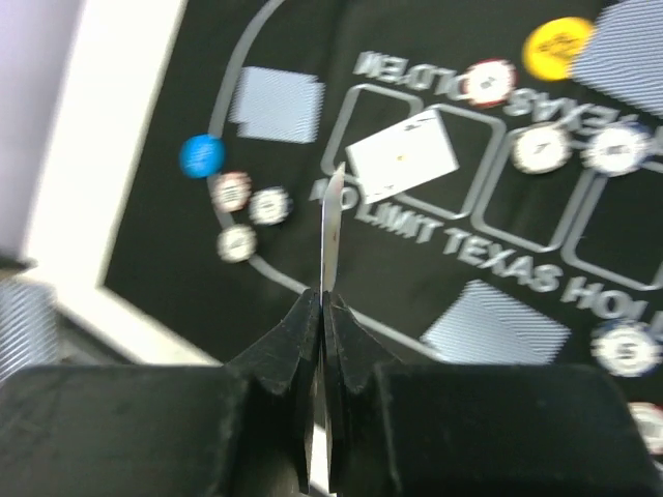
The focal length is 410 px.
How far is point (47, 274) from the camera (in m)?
0.601
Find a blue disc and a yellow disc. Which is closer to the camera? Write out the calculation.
Blue disc: at (203, 150), depth ~ 47.7 cm
Yellow disc: at (555, 41), depth ~ 33.9 cm
Depths: 33.9 < 47.7
Answer: yellow disc
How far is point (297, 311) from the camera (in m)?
0.117
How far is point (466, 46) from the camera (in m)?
0.369
